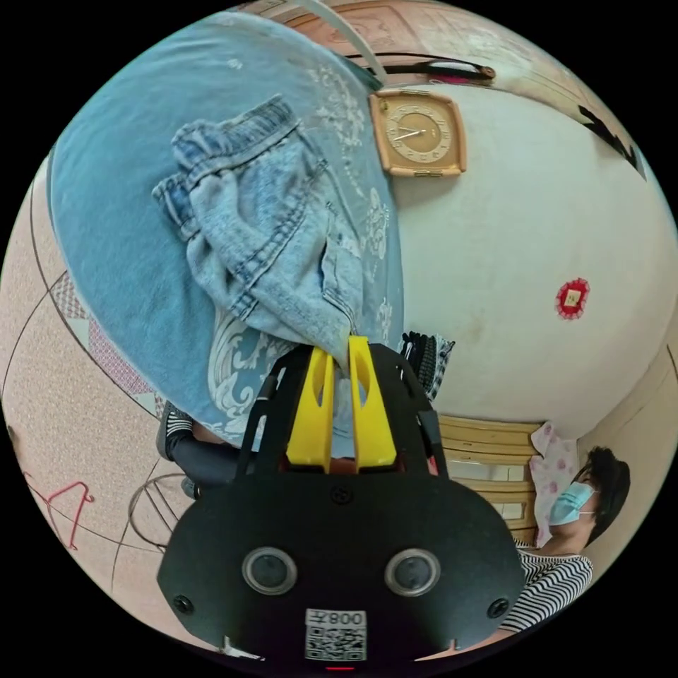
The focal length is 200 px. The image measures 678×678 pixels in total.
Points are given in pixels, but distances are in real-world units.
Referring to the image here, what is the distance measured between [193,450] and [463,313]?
1519 millimetres

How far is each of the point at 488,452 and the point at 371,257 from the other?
7.188 ft

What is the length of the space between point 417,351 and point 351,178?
105.1 cm

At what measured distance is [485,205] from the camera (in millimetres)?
674

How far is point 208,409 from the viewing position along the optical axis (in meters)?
0.19

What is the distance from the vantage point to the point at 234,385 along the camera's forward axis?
20.7 centimetres

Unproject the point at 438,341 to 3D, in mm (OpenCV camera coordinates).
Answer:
(645, -25, 1243)

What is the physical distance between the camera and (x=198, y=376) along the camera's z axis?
0.553 feet

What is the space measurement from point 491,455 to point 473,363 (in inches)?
43.18

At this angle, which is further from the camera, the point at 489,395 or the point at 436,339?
the point at 489,395

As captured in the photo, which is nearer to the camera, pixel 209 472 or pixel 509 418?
pixel 209 472

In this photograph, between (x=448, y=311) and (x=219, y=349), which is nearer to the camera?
(x=219, y=349)

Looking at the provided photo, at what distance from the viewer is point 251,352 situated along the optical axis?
0.22 metres

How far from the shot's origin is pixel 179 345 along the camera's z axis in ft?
0.47

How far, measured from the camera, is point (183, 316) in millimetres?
142

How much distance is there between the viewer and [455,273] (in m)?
1.00

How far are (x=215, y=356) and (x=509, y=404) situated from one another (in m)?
2.37

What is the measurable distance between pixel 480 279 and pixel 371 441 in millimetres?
1263

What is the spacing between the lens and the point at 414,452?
6.3 centimetres

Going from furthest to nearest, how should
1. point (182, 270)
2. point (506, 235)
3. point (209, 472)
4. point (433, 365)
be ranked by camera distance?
point (433, 365)
point (506, 235)
point (209, 472)
point (182, 270)

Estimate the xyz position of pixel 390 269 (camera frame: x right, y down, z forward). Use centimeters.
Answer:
(22.3, -34.6, 85.4)

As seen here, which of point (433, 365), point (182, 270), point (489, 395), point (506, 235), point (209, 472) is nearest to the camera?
point (182, 270)

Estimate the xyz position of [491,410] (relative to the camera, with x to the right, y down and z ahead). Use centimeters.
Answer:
(162.1, 70.9, 171.7)
